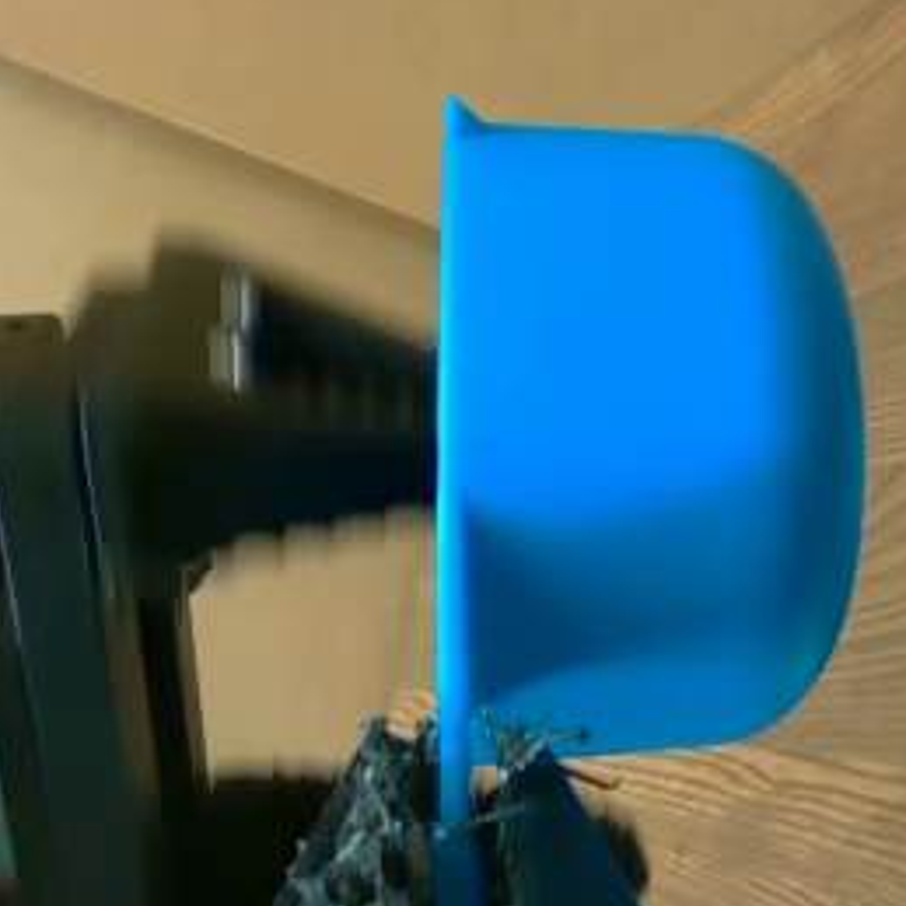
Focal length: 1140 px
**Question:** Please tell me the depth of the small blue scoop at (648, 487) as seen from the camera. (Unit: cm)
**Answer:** The depth is 9.6 cm.

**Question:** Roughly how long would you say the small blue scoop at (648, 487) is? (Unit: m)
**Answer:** 0.058 m or so.

